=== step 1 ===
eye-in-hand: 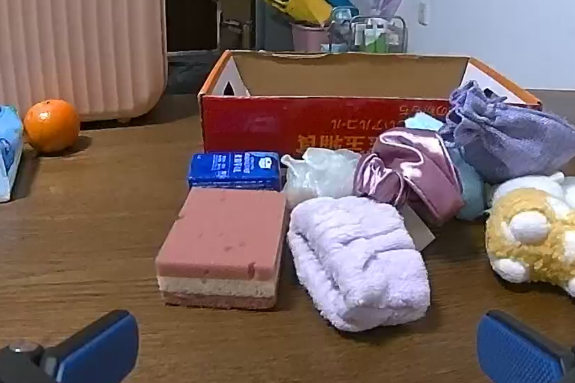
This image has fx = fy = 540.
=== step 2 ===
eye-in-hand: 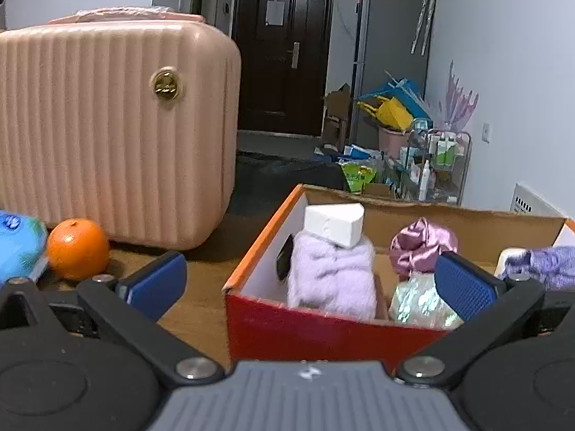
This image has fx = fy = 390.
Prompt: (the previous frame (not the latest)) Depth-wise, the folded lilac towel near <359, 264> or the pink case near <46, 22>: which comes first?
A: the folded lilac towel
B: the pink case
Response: A

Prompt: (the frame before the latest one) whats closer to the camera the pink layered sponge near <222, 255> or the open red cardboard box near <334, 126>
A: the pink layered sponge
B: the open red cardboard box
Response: A

